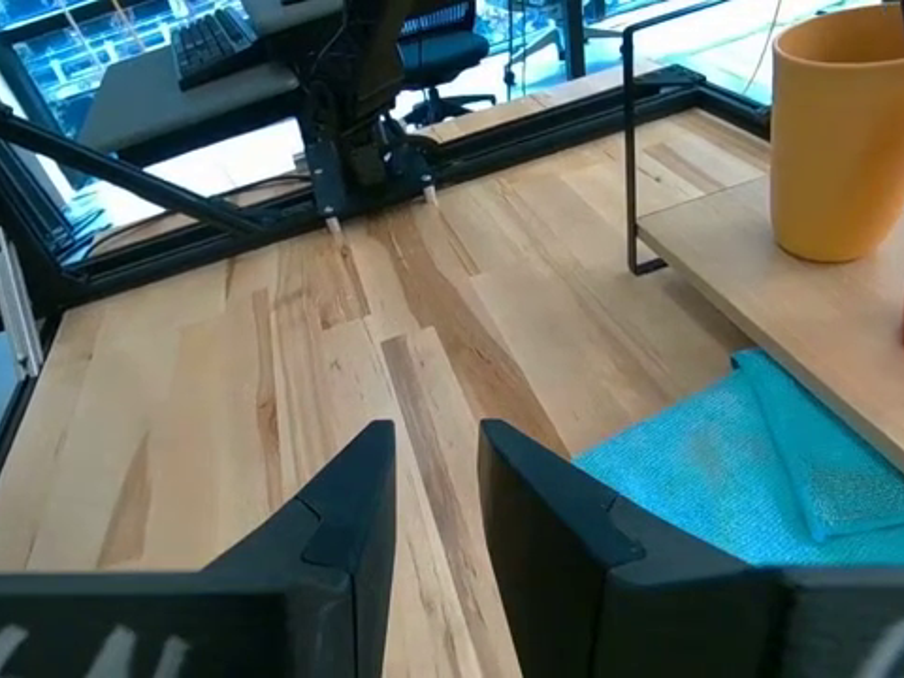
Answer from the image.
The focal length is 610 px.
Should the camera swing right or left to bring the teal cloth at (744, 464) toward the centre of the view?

Right

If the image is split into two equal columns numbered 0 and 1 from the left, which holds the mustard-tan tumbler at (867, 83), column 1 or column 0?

Column 1

